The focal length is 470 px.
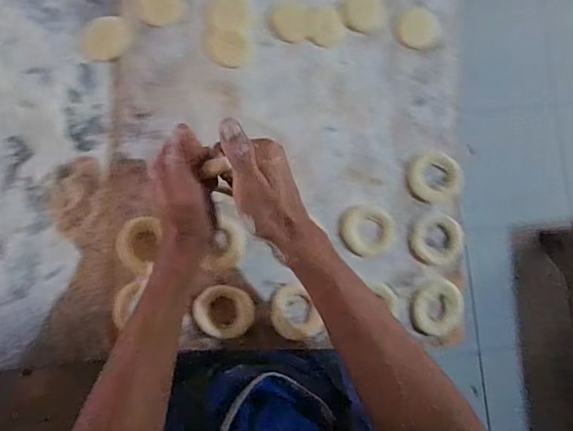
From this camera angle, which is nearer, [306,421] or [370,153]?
[306,421]

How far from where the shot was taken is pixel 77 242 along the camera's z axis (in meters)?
0.525

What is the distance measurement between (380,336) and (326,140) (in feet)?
0.847

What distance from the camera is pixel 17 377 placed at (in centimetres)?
50.4

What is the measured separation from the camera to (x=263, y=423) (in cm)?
45.7

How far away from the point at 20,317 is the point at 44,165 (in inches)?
6.65

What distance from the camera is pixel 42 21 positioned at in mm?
537

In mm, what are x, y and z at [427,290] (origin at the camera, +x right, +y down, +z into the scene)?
(168, 89, 559)

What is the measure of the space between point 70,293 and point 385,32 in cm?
48.2

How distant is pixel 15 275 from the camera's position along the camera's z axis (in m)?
0.514

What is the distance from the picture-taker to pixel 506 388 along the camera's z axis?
1512 millimetres

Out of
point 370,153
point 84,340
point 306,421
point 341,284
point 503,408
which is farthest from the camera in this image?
point 503,408

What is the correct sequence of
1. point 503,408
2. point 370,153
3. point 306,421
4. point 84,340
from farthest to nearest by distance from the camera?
point 503,408
point 370,153
point 84,340
point 306,421

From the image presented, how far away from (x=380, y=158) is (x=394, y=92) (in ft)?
0.284

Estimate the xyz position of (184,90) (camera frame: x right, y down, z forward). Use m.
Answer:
(-0.119, -0.147, 0.551)

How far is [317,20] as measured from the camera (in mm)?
572

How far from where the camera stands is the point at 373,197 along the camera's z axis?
0.559m

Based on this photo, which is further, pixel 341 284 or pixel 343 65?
pixel 343 65

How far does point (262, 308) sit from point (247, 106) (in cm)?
23.5

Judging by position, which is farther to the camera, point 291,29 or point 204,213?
point 291,29

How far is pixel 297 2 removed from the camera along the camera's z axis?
572mm

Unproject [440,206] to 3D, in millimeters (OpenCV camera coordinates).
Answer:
(186, -10, 567)

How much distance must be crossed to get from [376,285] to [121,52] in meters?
0.403
